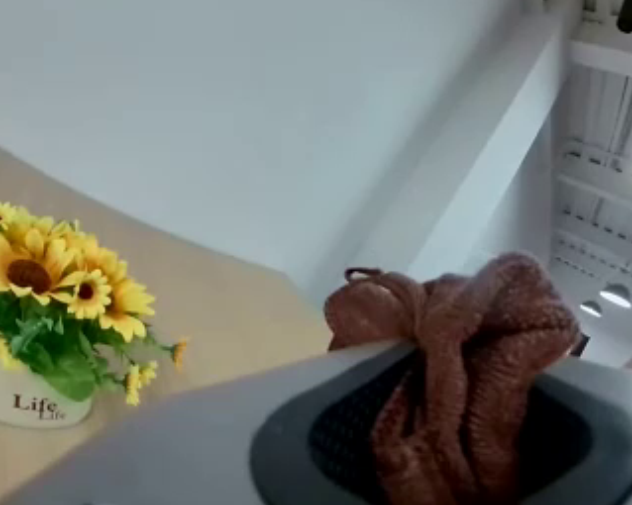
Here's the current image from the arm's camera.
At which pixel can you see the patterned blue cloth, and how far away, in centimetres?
I don't see any patterned blue cloth in this image.
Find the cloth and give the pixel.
(462, 337)
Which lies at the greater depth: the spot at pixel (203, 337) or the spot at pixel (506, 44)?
Seen from the camera, of the spot at pixel (203, 337) and the spot at pixel (506, 44) the further one is the spot at pixel (506, 44).
